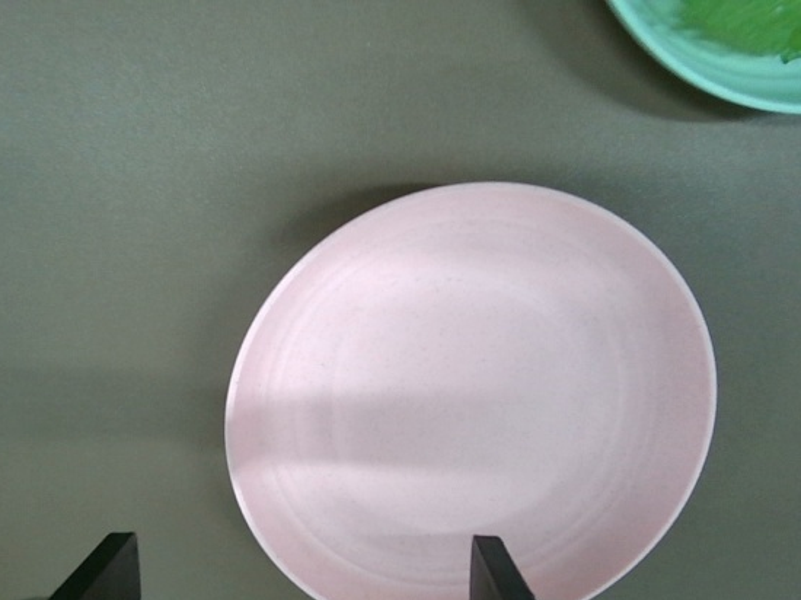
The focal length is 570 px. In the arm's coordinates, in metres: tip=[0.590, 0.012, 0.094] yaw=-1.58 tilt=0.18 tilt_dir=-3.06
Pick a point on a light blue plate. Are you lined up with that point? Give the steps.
Light blue plate: pixel (753, 80)
Where the gripper would land: (312, 442)
Offset right in the image ~ 0.167 m
Offset up in the image ~ 0.143 m
Image right, in the arm's axes = (cos(yaw), sin(yaw)) = (cos(-1.58), sin(-1.58)) = (-0.009, -1.000)
Image up, in the arm's axes = (-sin(yaw), cos(yaw)) = (1.000, -0.009)
Move = offset right * image right + offset up * image up = 0.167 * (-0.009, -1.000) + 0.143 * (1.000, -0.009) = (0.141, -0.168) m
New position = tip + move = (0.590, 0.012) + (0.141, -0.168) = (0.731, -0.156) m
Length of the move = sqrt(0.141**2 + (-0.168)**2) = 0.219 m
Lined up (within 0.02 m)? 0.219 >= 0.02, so no
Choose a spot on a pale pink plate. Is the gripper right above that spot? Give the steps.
Pale pink plate: pixel (482, 360)
Where the gripper would land: (312, 442)
Offset right in the image ~ 0.076 m
Offset up in the image ~ 0.034 m
Image right, in the arm's axes = (cos(yaw), sin(yaw)) = (cos(-1.58), sin(-1.58)) = (-0.009, -1.000)
Image up, in the arm's axes = (-sin(yaw), cos(yaw)) = (1.000, -0.009)
Move = offset right * image right + offset up * image up = 0.076 * (-0.009, -1.000) + 0.034 * (1.000, -0.009) = (0.033, -0.076) m
New position = tip + move = (0.590, 0.012) + (0.033, -0.076) = (0.623, -0.064) m
Length of the move = sqrt(0.033**2 + (-0.076)**2) = 0.083 m
Lined up (within 0.02 m)? 0.083 >= 0.02, so no
